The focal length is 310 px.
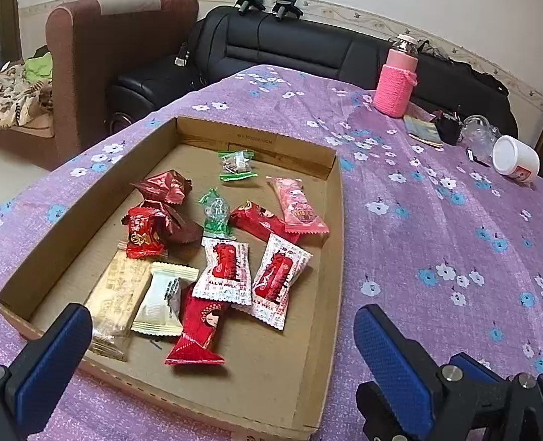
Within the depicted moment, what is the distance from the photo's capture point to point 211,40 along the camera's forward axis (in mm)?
1454

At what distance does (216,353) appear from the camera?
0.185m

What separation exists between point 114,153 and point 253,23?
4.715 ft

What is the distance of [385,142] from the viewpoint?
1.664 feet

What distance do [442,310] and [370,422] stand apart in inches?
7.01

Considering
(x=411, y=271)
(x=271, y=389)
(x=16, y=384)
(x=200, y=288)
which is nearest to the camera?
(x=16, y=384)

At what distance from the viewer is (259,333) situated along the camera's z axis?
204mm

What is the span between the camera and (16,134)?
1312 millimetres

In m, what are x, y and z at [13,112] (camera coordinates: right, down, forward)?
(-1.347, -0.583, 1.151)

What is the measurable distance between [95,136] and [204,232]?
1354mm

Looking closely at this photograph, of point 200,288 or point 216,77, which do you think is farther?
point 216,77

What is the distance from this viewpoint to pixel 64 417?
12.3cm

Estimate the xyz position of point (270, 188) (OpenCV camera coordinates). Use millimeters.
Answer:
(0, -34, 333)

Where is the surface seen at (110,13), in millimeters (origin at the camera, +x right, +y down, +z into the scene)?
(-653, -895, 978)

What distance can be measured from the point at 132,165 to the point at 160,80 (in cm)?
116.6

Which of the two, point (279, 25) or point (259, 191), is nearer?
point (259, 191)

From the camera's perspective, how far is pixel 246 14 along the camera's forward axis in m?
1.410

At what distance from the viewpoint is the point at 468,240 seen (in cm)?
34.0

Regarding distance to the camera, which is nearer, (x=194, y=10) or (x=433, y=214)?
(x=433, y=214)

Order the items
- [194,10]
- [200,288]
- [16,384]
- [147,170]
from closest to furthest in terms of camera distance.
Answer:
1. [16,384]
2. [200,288]
3. [147,170]
4. [194,10]

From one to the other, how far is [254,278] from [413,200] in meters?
0.259

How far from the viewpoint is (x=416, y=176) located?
424 mm

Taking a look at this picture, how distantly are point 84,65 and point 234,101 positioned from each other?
3.229ft
